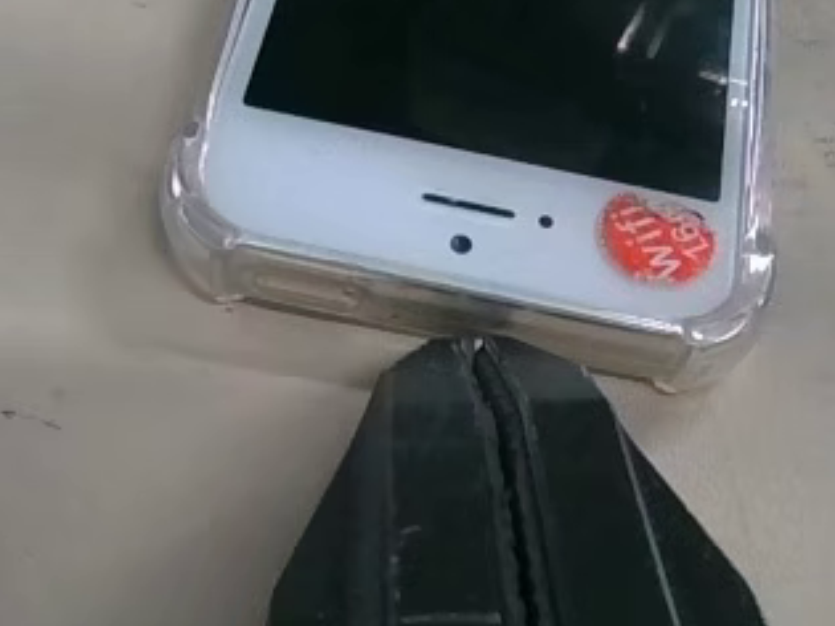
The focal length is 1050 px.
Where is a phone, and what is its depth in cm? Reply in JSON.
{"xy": [481, 115], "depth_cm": 10.8}
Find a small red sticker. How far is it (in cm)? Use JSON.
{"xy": [658, 242], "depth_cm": 10.3}
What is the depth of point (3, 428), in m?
0.10
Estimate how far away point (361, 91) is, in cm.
10.8
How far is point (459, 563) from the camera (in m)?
0.06
